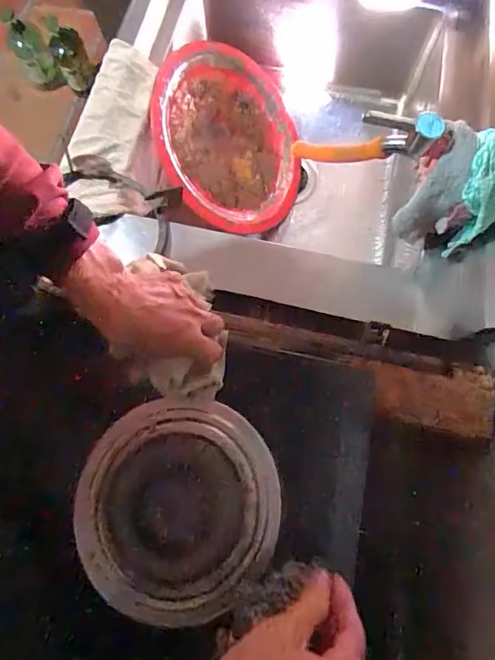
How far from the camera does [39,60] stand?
58.12 inches

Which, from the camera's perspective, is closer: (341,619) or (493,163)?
(341,619)

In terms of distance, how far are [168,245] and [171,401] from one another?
223 mm

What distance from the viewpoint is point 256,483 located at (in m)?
0.49

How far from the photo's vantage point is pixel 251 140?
0.83 meters

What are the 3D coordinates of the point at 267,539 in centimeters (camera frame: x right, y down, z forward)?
(1.8, 18.3, 47.5)

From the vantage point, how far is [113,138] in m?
0.65

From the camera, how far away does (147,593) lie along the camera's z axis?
47.6 cm

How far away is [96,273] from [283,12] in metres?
0.64

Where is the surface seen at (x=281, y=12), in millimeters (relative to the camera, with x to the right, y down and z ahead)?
(59, -552, 760)

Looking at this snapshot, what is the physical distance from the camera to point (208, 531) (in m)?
0.48

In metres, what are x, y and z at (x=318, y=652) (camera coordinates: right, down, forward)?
(0.050, 0.219, 0.379)

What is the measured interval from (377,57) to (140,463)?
756 millimetres

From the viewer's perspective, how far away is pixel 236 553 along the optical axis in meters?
0.47

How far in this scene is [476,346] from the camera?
21.45 inches

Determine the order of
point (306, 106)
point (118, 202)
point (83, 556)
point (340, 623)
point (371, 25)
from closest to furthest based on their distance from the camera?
point (340, 623), point (83, 556), point (118, 202), point (371, 25), point (306, 106)

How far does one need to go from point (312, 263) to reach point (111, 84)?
395mm

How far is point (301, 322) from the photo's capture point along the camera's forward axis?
579 mm

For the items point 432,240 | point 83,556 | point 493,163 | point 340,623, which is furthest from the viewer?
point 432,240

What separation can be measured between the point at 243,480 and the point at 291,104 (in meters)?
0.78

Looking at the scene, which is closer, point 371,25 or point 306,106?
point 371,25

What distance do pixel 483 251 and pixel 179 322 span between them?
377mm

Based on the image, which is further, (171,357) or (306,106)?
(306,106)
